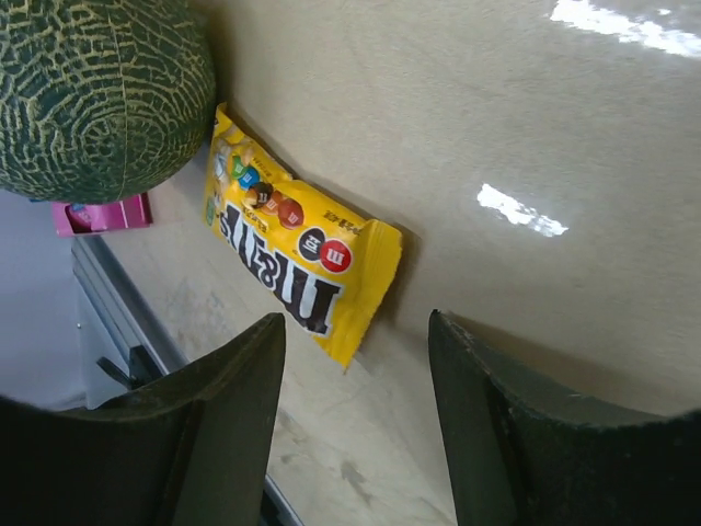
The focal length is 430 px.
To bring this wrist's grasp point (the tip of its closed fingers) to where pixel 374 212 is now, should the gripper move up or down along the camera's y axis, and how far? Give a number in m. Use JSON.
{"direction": "up", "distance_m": 0.040}

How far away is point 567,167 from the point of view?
0.366 ft

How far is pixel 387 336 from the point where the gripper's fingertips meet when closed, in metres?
0.03

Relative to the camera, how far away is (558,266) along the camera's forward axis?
4.66 inches

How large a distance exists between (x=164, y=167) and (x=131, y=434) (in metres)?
0.18

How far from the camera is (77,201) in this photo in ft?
0.63

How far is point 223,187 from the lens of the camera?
19.4 cm

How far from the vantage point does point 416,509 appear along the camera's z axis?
0.18 metres

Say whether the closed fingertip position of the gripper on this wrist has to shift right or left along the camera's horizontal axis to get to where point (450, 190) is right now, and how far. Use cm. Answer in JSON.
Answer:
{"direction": "right", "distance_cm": 3.1}

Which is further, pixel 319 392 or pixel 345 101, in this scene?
pixel 319 392

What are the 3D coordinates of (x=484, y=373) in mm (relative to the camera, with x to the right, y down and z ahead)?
(26, 22, 91)

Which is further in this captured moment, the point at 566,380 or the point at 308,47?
the point at 308,47

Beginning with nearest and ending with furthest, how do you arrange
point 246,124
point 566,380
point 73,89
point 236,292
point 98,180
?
point 566,380, point 73,89, point 98,180, point 246,124, point 236,292

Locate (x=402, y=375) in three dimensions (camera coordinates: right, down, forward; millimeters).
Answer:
(17, 41, 169)

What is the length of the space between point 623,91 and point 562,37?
0.068 feet

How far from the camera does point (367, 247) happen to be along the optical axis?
153 millimetres

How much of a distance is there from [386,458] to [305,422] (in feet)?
0.19

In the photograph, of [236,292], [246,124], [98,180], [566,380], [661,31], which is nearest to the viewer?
[661,31]

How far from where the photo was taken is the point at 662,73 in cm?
9.4

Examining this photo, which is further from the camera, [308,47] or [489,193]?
[308,47]

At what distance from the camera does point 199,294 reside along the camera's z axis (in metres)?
0.29

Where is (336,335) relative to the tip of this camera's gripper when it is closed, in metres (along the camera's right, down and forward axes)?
(-0.008, 0.008, 0.023)

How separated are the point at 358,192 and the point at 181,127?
0.09 metres

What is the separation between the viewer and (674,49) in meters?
0.09

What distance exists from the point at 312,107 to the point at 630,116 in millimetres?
116

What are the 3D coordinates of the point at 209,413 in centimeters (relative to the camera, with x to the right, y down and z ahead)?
(-2.7, 2.6, 7.6)

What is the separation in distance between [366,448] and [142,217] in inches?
9.26
